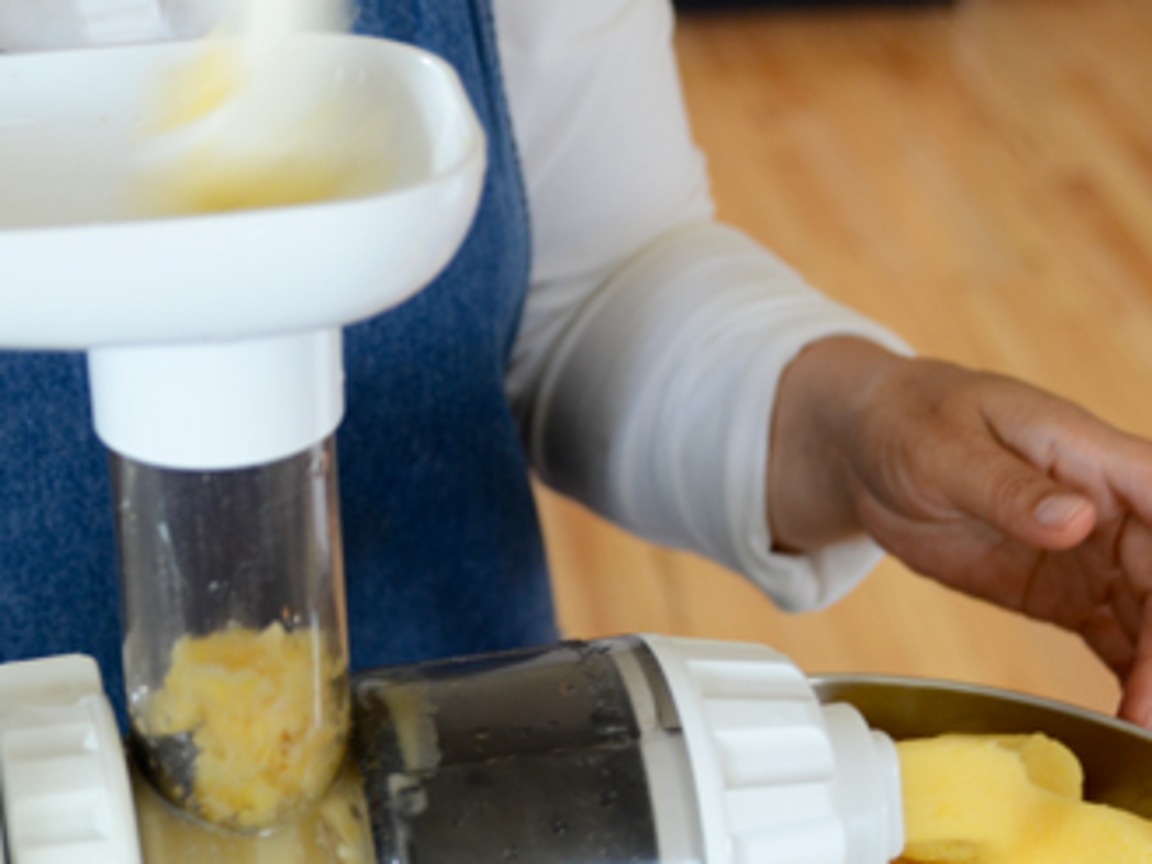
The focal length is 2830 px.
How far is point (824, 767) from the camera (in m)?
0.65
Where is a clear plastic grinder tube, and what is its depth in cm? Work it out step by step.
Location: (236, 634)
Opposite edges: (225, 470), (246, 830)
Span in the image = sqrt((246 - 225)^2 + (830 - 470)^2) = 361 px
Actual span: about 7.9 cm
Depth = focal length * actual span / span in the image = 2830 * 7.9 / 361 = 61.9 cm
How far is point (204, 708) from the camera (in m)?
0.62
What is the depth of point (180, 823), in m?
0.64
